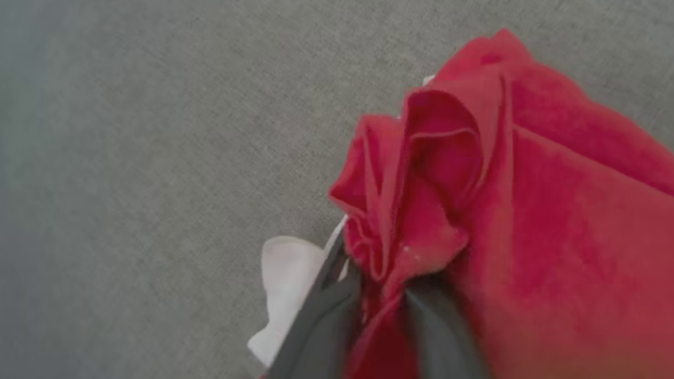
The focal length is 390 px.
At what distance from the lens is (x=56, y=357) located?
0.599ft

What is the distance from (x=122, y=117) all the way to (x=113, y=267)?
0.07 m

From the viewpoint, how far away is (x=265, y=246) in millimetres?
146

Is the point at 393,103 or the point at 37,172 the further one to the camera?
the point at 37,172

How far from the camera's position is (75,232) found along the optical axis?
0.19 meters

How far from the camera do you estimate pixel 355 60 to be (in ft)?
0.49

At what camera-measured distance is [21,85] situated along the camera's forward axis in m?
0.22

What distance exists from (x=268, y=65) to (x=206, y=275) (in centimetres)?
8.6

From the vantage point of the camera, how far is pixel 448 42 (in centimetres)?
13.7

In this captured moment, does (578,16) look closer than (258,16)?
Yes

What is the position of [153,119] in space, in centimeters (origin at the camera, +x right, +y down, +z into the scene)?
(-8.0, -3.1, 17.8)

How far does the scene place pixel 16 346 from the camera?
194 millimetres

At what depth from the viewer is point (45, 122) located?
0.20m

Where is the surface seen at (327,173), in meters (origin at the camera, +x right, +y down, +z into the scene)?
(-0.004, -0.006, 0.143)

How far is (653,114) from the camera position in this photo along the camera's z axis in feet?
0.36

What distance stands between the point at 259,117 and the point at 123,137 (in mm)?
69

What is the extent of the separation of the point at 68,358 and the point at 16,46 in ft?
0.57

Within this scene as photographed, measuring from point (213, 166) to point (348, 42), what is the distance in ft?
0.24

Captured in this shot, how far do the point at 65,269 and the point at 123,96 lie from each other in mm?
81

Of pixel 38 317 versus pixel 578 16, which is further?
pixel 38 317

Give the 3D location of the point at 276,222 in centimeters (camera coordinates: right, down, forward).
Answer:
(-2.2, 1.2, 14.7)
